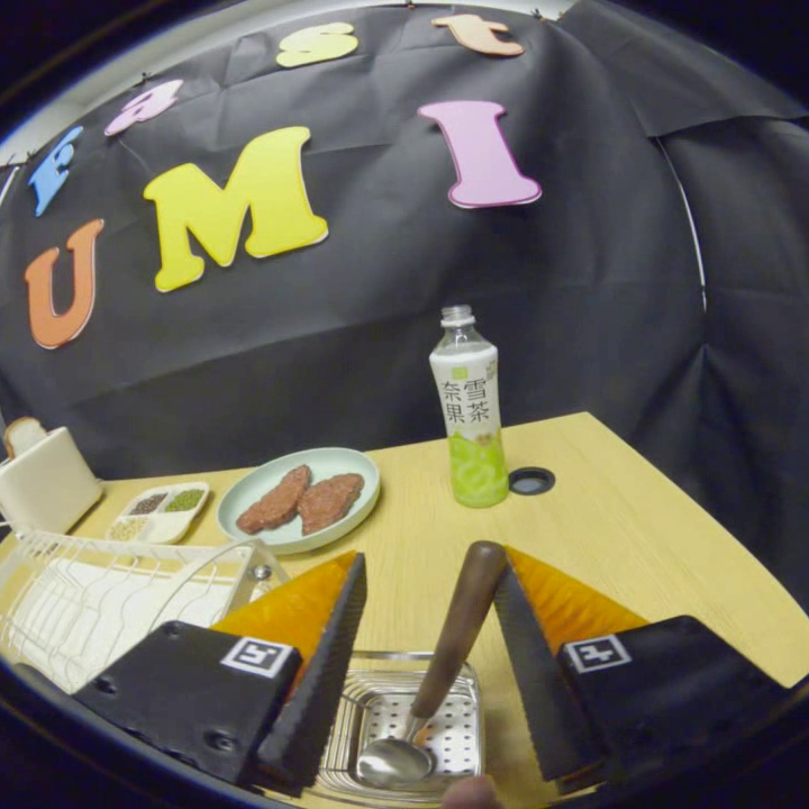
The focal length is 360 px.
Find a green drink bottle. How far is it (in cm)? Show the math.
Pixel: (469, 411)
Opposite edges: (443, 409), (499, 404)
Span in the image = √((499 - 443)² + (409 - 404)²) = 56 px
True span ≈ 4.9 cm
Distance from the camera = focal length × true span / span in the image = 360 × 4.9 / 56 = 31.5 cm
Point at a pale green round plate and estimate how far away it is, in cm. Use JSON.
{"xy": [352, 464], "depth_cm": 46.0}
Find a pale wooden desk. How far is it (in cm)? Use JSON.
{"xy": [656, 552], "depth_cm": 22.9}
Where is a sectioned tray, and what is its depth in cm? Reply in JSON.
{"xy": [157, 511], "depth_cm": 38.2}
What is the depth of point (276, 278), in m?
0.53
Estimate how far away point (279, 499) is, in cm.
39.2
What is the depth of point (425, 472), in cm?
43.5
